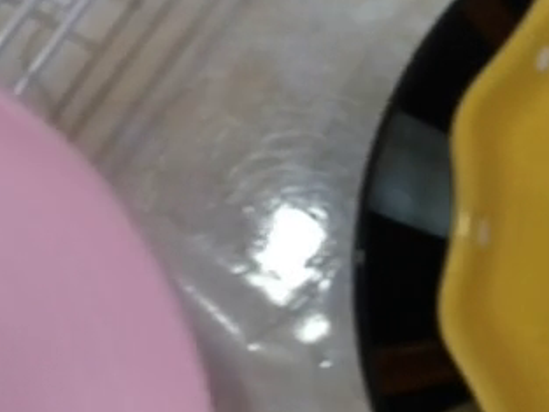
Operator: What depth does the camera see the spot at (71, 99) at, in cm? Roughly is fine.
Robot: 27
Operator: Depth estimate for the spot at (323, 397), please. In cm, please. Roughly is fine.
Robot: 24
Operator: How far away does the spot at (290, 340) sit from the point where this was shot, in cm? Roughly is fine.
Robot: 25
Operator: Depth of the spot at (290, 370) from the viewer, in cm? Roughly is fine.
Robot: 24
